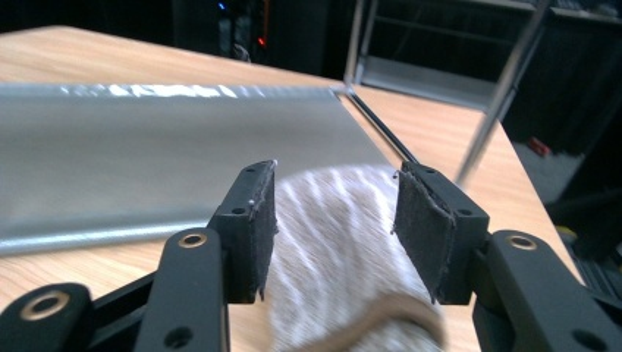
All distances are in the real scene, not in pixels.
The vector from pixel (515, 192) to pixel (613, 129) has a length of 102.0 centimeters.
From where the picture was taken, pixel (301, 192) is about 17.2 centimeters away.
A string stretched from pixel (465, 253) to pixel (301, 192) would measure 10.9 centimeters.
